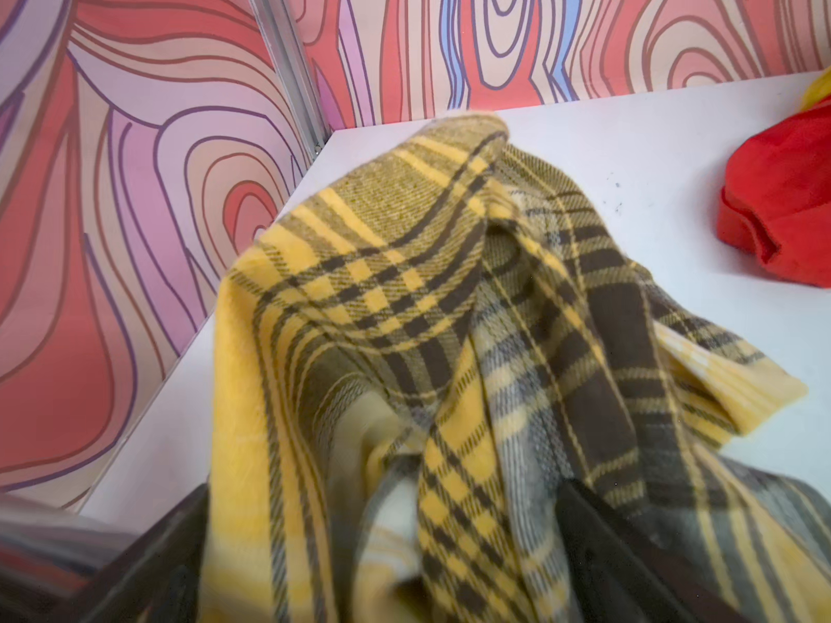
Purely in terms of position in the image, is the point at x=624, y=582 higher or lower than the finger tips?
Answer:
lower
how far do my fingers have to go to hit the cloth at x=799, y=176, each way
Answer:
0.285 metres to the right; 0.056 metres up; 0.185 metres forward
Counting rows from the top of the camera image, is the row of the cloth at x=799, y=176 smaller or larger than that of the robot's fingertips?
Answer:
smaller
